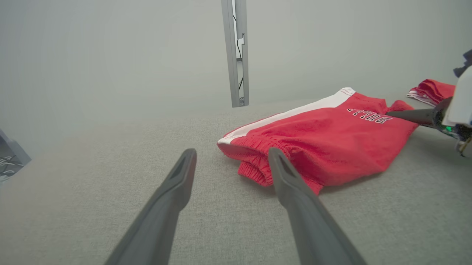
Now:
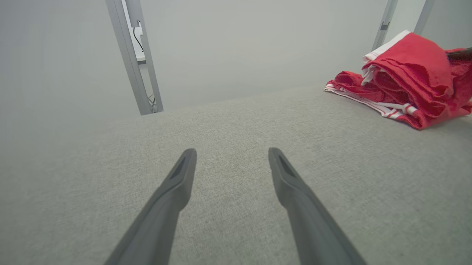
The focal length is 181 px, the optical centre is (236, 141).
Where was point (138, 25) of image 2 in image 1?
[242, 37]
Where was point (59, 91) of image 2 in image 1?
[182, 84]
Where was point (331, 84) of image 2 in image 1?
[414, 91]
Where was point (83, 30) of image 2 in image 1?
[205, 40]
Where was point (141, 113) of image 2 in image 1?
[232, 104]
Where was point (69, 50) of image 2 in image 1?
[194, 54]
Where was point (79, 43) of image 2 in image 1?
[201, 50]
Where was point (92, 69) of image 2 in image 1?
[206, 69]
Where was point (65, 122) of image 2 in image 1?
[182, 105]
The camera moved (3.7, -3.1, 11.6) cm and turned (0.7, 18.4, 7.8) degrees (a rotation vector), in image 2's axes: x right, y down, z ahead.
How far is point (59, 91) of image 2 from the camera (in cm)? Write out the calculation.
Same point in image 1: (182, 84)
Lens distortion: too large to triangulate
Depth ≈ 44.1 cm
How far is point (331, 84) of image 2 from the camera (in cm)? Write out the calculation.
Same point in image 1: (414, 91)
Lens distortion: too large to triangulate
Depth ≈ 39.6 cm
